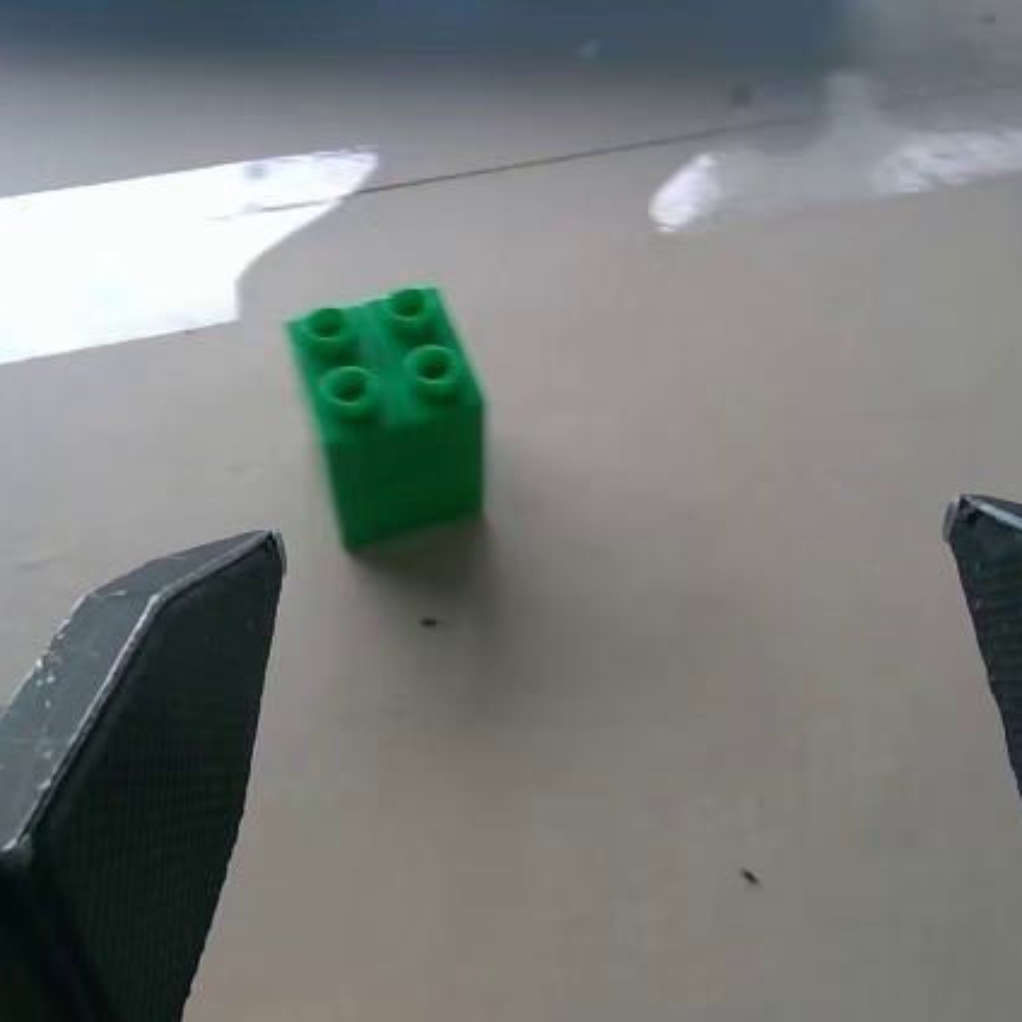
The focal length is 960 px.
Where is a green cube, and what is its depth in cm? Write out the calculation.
Position in the image: (384, 413)
Endpoints: (368, 300), (427, 527)
Size in the image = √((427 − 368)² + (527 − 300)²) = 235 px
Physical size ≈ 4.1 cm
Distance from the camera = focal length × physical size / size in the image = 960 × 4.1 / 235 = 16.7 cm
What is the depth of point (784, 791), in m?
0.152
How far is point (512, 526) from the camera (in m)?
0.176
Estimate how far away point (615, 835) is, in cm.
14.7
